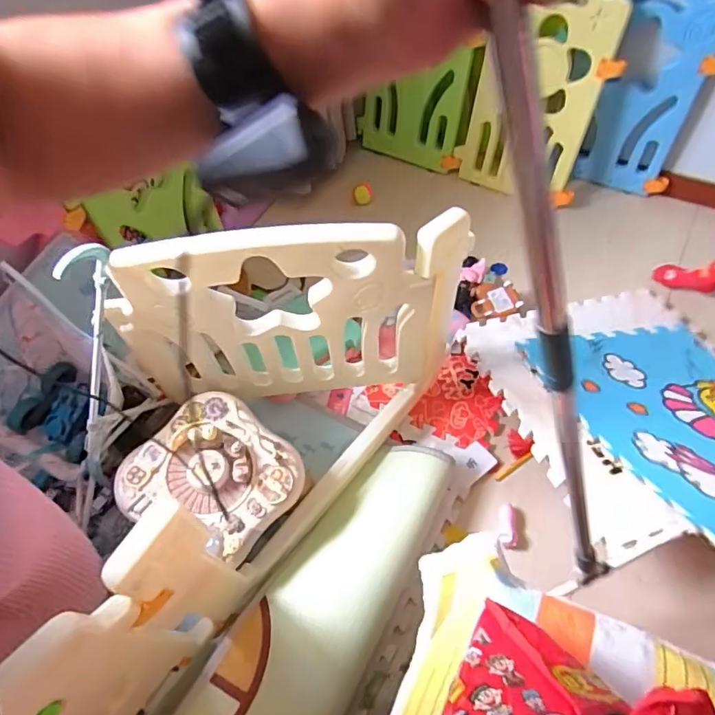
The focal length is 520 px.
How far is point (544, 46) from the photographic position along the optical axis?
1400 millimetres

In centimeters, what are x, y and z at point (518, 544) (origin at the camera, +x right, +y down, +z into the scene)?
(33.9, 39.6, 109.7)

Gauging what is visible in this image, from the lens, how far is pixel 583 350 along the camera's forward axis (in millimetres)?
1215

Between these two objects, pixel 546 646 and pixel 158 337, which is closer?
pixel 546 646

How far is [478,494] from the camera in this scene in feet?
3.915

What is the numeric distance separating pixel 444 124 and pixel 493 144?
17.7cm

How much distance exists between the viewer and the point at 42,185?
280 mm

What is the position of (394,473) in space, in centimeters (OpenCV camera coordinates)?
(7.9, 25.0, 112.1)

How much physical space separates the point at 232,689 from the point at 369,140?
168.2 centimetres

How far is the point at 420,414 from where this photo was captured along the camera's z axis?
1326 mm

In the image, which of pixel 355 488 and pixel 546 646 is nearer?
pixel 546 646

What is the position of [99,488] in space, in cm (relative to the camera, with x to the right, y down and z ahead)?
(-57.0, 28.9, 114.5)

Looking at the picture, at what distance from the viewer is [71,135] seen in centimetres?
26.8

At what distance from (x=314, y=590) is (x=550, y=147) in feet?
4.587

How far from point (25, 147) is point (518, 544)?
1098mm

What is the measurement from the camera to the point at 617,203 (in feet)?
5.438

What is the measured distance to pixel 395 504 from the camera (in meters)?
1.075

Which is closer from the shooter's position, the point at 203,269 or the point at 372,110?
the point at 203,269

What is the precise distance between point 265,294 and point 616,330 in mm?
962

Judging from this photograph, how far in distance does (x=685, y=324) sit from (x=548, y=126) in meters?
0.688

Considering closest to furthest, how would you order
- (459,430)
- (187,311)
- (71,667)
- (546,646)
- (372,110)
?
1. (546,646)
2. (71,667)
3. (187,311)
4. (459,430)
5. (372,110)

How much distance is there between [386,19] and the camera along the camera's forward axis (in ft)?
0.734

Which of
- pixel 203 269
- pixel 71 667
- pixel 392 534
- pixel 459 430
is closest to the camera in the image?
pixel 71 667
